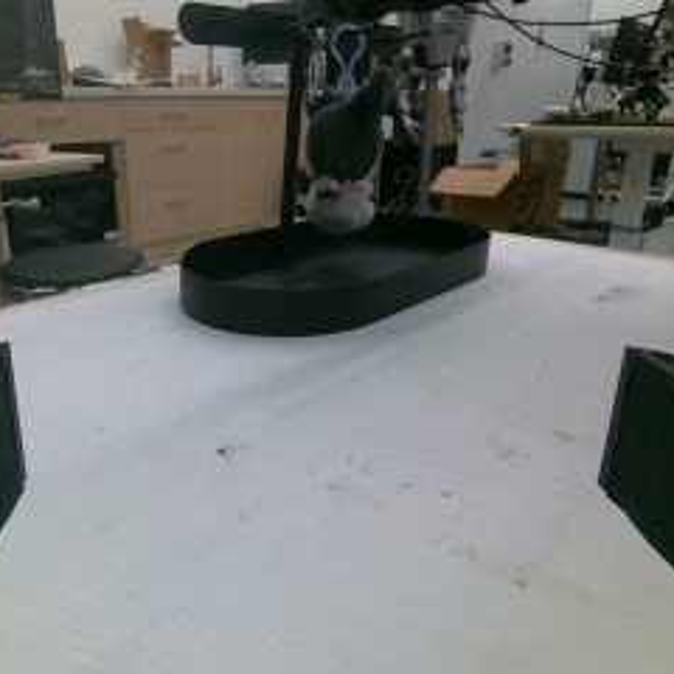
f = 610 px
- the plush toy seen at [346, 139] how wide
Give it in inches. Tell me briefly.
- The real-world width of the plush toy seen at [346, 139] is close to 2.4 in.
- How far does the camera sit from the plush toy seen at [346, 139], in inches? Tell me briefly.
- The distance from the camera to the plush toy seen at [346, 139] is 18.7 in.
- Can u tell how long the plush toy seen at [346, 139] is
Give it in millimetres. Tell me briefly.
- The longest measurement of the plush toy seen at [346, 139] is around 107 mm.
